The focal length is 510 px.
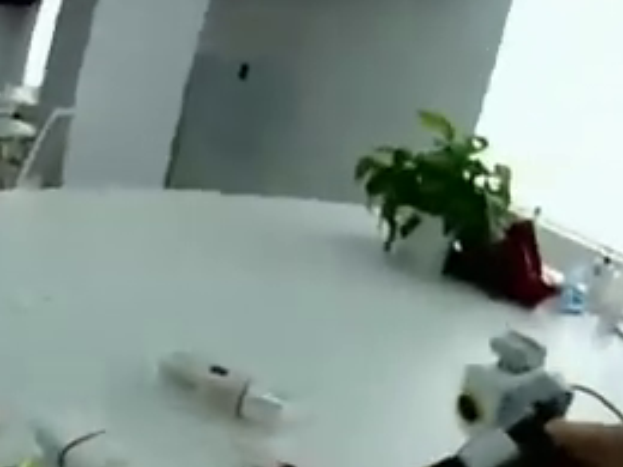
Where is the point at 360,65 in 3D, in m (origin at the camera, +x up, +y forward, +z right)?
(1.026, 2.956, 0.288)

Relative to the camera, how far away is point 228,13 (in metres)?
3.60

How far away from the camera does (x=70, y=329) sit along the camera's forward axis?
477 millimetres

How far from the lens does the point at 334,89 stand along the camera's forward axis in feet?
10.03

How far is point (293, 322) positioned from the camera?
64.3 centimetres

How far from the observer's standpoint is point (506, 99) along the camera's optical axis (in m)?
2.46

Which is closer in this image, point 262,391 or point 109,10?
point 262,391

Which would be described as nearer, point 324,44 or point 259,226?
point 259,226

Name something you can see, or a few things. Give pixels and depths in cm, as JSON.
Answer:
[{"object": "potted plant", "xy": [437, 185], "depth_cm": 107.1}]

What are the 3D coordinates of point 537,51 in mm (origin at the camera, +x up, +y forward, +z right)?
(1006, 2352, 1142)

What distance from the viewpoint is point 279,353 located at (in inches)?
21.53

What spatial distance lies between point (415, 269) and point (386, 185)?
200mm

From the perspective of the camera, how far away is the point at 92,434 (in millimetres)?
293

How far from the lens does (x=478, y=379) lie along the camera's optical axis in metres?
0.34

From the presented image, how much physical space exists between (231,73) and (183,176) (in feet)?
2.84

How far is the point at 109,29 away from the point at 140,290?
2459mm

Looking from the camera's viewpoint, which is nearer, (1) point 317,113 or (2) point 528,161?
(2) point 528,161

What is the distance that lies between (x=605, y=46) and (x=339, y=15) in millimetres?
1604
